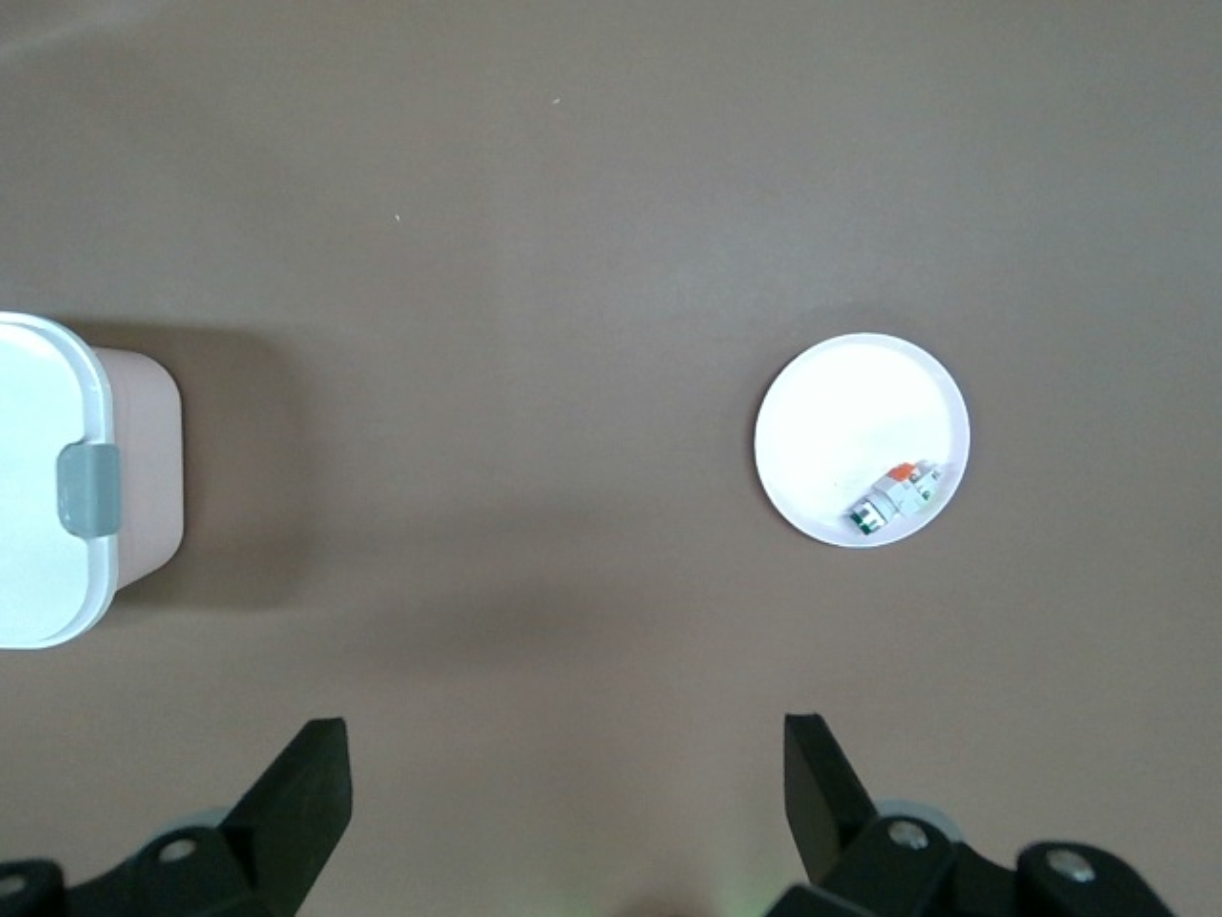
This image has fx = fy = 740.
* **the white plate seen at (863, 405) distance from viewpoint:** 64.1 cm.
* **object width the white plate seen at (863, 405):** 18.2 cm.
